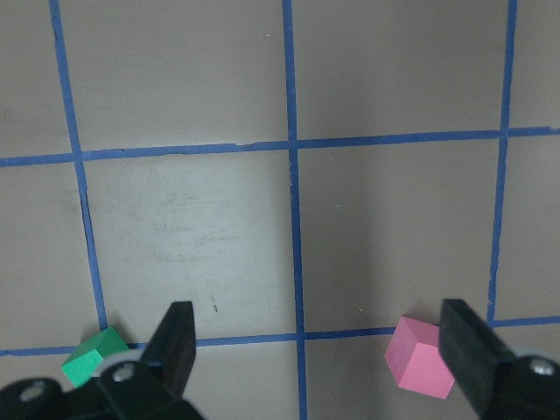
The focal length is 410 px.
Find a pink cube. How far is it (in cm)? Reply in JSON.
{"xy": [416, 365], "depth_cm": 45.7}
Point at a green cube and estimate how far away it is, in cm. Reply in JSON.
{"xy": [106, 343], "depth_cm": 47.7}
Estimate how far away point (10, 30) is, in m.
0.42
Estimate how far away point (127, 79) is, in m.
0.44
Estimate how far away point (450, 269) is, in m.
0.50
